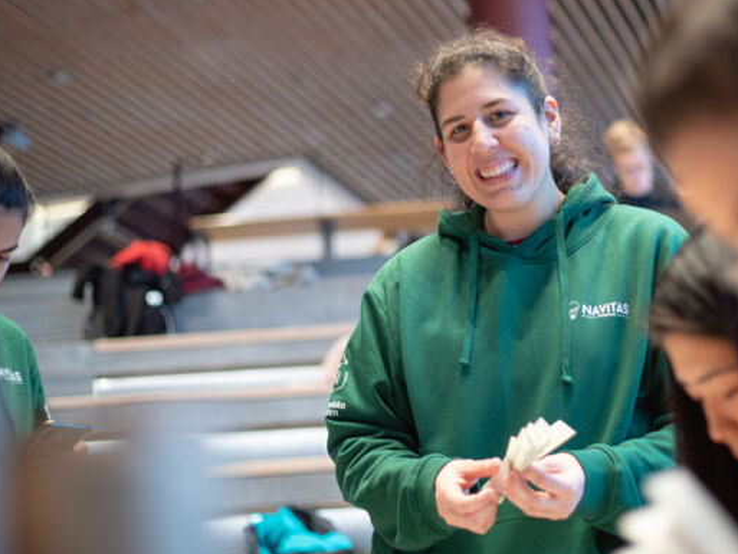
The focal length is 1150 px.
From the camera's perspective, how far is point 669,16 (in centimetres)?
79

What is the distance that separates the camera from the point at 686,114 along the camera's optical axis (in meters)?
0.75

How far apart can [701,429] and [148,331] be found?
5.16 m

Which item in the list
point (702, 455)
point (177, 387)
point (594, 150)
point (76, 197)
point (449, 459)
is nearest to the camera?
point (702, 455)

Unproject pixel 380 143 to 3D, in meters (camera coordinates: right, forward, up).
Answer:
(0.12, 11.78, 1.37)

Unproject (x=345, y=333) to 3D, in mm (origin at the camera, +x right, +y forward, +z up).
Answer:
(-102, 5136, -251)

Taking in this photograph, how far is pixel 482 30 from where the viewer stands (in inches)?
80.8

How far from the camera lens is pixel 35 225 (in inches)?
497

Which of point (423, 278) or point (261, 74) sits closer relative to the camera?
point (423, 278)

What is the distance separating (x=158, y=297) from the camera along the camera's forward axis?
6.22 m

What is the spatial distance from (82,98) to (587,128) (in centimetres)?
868

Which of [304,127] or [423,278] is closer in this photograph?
[423,278]

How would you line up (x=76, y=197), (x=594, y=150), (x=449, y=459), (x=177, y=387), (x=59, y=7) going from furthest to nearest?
(x=76, y=197), (x=59, y=7), (x=177, y=387), (x=594, y=150), (x=449, y=459)

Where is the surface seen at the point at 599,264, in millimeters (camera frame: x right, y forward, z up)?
(360, 1779, 20)

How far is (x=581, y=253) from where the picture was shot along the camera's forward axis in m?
1.80

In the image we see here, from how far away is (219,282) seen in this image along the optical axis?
283 inches

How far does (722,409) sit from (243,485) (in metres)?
2.92

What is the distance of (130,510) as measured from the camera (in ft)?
2.17

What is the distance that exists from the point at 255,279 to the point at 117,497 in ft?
23.6

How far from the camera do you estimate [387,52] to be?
9585 millimetres

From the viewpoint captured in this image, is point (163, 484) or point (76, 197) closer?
point (163, 484)

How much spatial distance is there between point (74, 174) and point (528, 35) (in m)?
7.01

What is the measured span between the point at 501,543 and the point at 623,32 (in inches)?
324
